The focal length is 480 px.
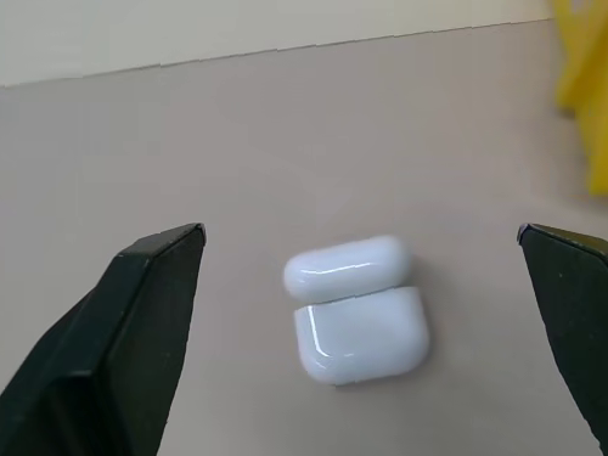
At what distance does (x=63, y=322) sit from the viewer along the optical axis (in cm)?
6.5

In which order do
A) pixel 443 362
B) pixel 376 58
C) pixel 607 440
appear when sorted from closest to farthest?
pixel 607 440 < pixel 443 362 < pixel 376 58

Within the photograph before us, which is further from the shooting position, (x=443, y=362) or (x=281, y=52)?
(x=281, y=52)

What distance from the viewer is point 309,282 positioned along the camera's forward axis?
170 millimetres

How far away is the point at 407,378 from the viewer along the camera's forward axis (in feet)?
0.522

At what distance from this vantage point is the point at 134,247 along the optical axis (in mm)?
81

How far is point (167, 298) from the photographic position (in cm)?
7.9

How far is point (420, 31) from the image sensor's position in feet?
0.760

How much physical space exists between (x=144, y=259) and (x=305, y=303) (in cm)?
10.7

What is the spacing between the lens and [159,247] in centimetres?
8.0

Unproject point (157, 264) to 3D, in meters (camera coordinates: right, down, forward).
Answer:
(-0.023, 0.006, 0.076)

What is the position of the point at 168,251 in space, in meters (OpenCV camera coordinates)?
(-0.023, 0.004, 0.081)

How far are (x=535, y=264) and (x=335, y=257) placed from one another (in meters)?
0.082

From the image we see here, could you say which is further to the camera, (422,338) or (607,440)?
(422,338)

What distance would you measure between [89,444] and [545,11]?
0.819 ft

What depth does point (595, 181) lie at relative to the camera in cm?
16.6

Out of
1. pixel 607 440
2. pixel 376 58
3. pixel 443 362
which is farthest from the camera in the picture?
pixel 376 58

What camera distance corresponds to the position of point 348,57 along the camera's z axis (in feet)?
0.780

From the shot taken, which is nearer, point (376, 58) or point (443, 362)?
point (443, 362)

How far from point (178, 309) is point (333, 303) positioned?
0.094m

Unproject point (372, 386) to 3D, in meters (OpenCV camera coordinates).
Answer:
(0.023, 0.053, 0.161)
